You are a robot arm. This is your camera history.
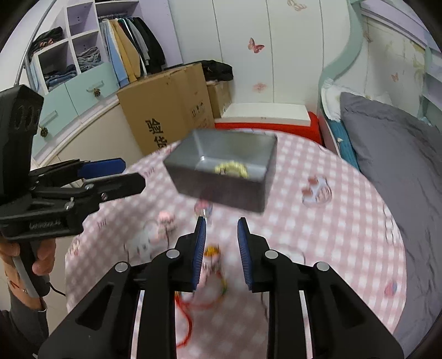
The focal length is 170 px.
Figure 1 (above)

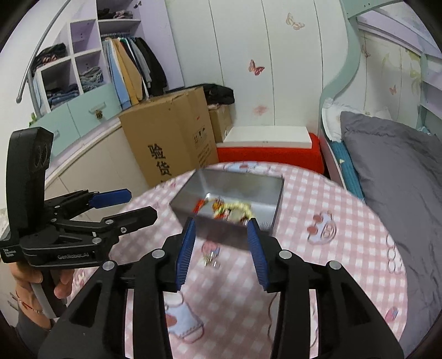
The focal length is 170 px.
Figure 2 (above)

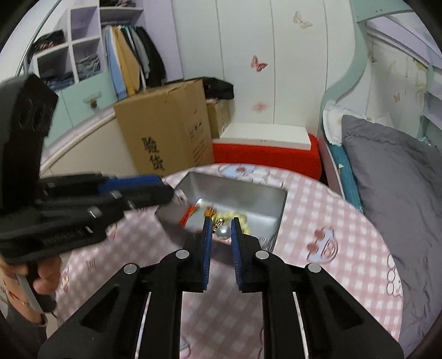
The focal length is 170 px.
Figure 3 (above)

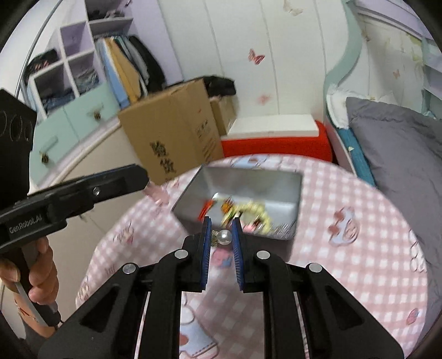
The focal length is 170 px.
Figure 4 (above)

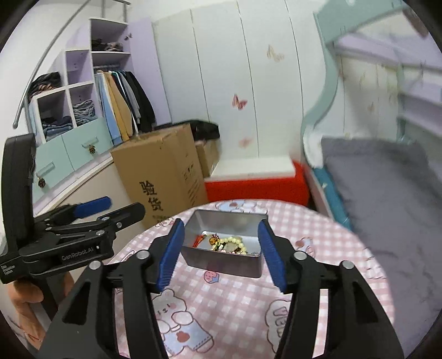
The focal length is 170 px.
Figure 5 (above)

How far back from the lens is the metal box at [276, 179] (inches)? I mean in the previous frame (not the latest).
8.5
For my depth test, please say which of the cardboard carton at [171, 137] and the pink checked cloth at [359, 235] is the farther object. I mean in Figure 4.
cardboard carton
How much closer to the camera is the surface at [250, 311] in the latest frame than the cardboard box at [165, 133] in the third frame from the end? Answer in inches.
23.1
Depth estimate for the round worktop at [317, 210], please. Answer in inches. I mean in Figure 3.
9.6
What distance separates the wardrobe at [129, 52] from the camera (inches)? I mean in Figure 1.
30.6
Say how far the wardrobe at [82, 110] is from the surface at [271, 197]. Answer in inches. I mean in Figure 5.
57.8
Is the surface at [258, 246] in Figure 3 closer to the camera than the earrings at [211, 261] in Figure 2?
yes
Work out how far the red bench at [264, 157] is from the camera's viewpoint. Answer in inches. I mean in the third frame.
43.0
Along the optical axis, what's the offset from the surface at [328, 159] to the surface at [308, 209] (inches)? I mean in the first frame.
-2.4
